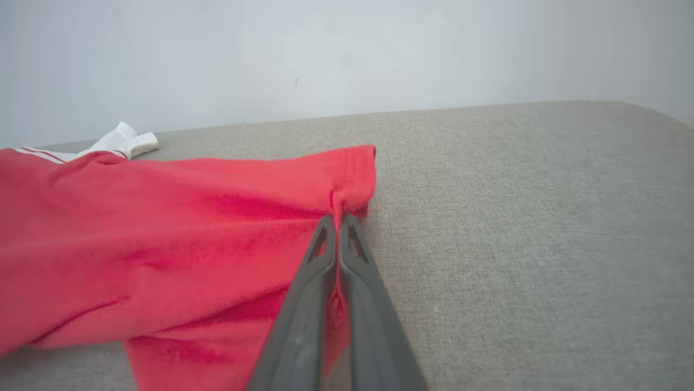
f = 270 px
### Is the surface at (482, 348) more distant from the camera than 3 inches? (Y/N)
Y

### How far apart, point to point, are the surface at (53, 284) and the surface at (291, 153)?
~7.9 inches

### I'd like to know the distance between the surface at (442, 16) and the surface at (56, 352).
Straight line: 21.1 inches.

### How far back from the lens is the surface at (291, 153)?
10.6 inches.

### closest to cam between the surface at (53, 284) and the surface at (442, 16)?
The nearer one is the surface at (53, 284).

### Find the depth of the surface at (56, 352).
The surface at (56, 352) sits about 5.8 inches away.

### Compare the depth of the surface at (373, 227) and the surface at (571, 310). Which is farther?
It's the surface at (373, 227).

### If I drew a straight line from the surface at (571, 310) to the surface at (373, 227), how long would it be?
Around 4.6 inches, point to point.

